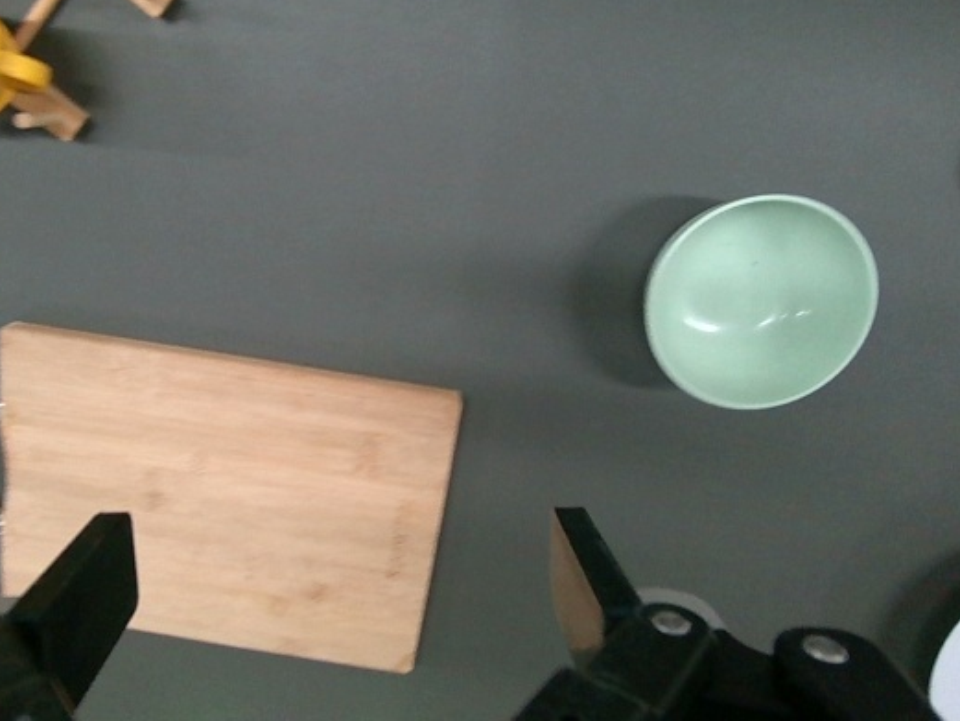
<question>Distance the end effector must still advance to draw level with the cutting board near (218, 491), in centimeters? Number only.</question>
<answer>34.8</answer>
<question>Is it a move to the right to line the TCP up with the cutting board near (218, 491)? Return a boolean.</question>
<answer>false</answer>
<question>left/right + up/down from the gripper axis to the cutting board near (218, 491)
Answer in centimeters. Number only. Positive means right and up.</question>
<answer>[-11.7, -11.9]</answer>
